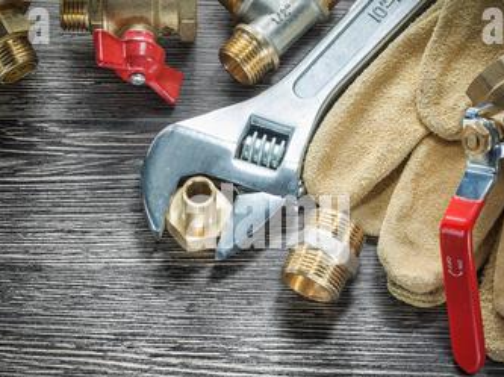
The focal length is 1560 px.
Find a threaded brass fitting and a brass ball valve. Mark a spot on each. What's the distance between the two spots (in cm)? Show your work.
Threaded brass fitting: pixel (324, 256), depth ≈ 66.3 cm
Brass ball valve: pixel (486, 144), depth ≈ 64.3 cm
Difference across the image ≈ 8.1 cm
Depth difference = 66.3 − 64.3 = 2.0 cm
Distance = √(difference across the image² + depth difference²) = √(8.1² + 2.0²) = 8.3 cm
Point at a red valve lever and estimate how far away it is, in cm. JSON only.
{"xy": [462, 283], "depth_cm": 64.4}
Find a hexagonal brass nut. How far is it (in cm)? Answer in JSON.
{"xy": [197, 215], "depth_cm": 67.9}
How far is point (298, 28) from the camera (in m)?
0.720
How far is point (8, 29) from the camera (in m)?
0.707
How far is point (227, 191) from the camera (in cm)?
69.3
